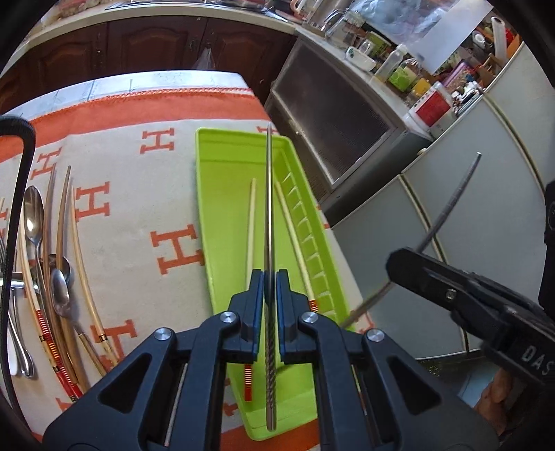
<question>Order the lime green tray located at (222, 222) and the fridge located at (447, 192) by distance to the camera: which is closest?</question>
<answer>The lime green tray</answer>
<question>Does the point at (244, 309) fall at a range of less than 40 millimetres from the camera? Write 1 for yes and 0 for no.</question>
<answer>0</answer>
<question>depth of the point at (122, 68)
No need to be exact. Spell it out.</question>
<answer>Four hundred ninety millimetres</answer>
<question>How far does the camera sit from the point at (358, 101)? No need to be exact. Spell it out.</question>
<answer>Five hundred thirty millimetres</answer>
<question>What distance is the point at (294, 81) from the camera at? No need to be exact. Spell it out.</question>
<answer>Seven hundred thirty-eight millimetres</answer>
